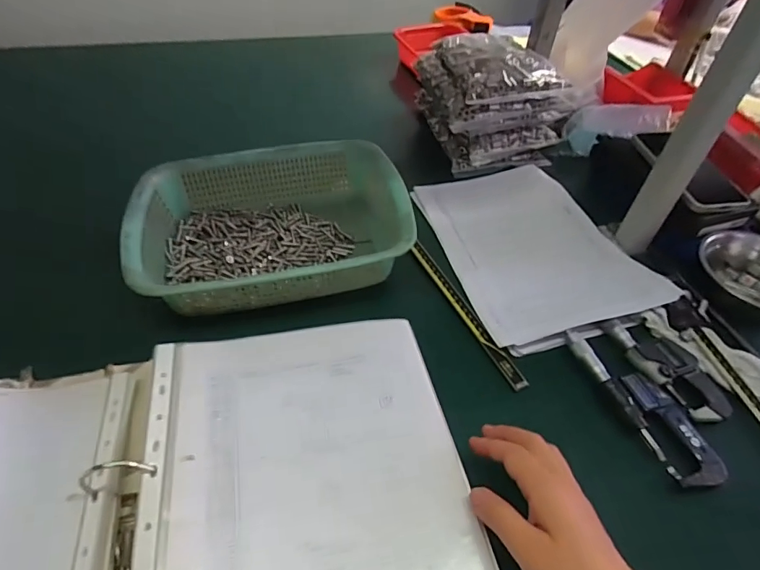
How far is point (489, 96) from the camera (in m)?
0.632
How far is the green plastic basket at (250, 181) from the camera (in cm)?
53.5
